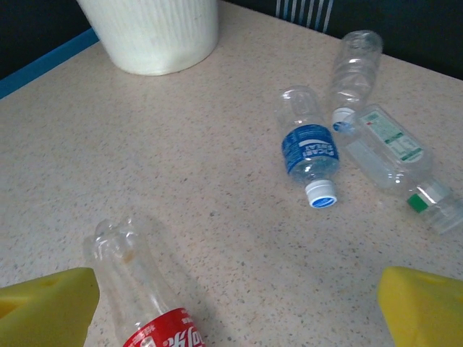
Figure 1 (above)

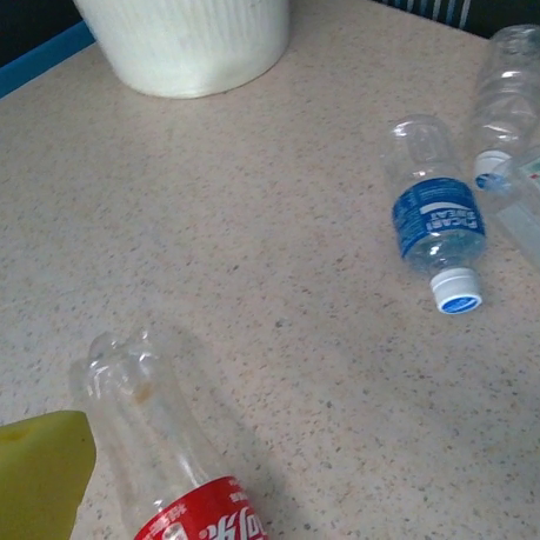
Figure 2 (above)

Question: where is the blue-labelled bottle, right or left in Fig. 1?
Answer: Right

